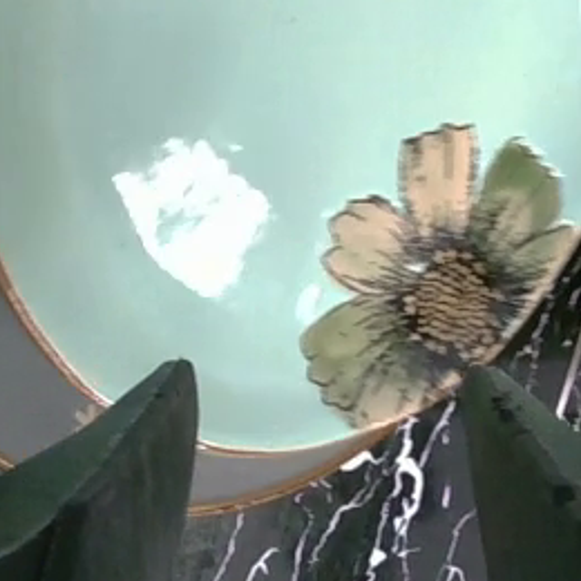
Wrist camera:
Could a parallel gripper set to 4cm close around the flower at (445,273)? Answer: Nope
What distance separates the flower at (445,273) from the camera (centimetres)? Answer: Approx. 25.7cm
